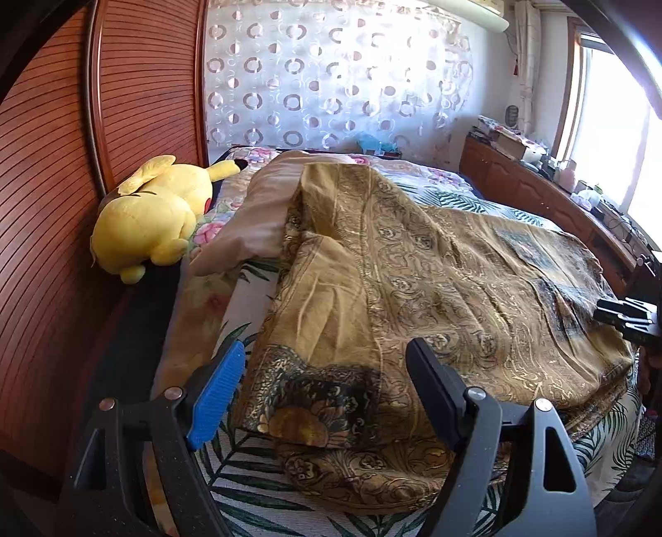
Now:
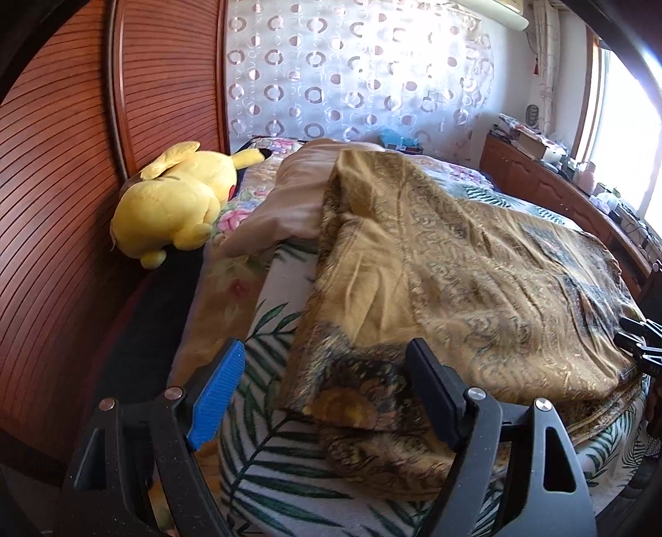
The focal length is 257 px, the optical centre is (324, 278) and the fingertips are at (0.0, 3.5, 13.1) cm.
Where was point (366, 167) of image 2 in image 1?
[331, 181]
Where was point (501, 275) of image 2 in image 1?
[468, 285]
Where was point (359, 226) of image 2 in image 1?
[318, 244]
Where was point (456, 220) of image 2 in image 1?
[423, 230]
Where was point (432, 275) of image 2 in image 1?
[393, 291]
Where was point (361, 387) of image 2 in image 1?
[312, 408]
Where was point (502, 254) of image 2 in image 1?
[472, 263]
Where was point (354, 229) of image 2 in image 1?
[313, 248]
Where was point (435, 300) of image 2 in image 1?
[395, 317]
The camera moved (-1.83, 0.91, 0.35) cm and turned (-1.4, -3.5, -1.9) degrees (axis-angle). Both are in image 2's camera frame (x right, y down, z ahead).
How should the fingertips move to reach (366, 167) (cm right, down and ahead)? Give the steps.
Same point in image 1: (331, 181)
Lens distortion: too large to triangulate
Depth ≈ 24.5 cm
Right of the camera ≈ 4.4 cm
Down from the camera ≈ -11.5 cm
Offset = (right, down, depth) - fingertips = (4.4, -11.5, 24.5) - (0.0, 3.5, 13.1) = (4.4, -15.0, 11.4) cm
Between the fingers? no
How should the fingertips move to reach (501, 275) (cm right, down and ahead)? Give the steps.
Same point in image 1: (468, 285)
Lens distortion: too large to triangulate
Depth ≈ 18.8 cm
Right of the camera ≈ 15.7 cm
Down from the camera ≈ -0.2 cm
Offset = (right, down, depth) - fingertips = (15.7, -0.2, 18.8) - (0.0, 3.5, 13.1) = (15.7, -3.7, 5.7) cm
Between the fingers? no
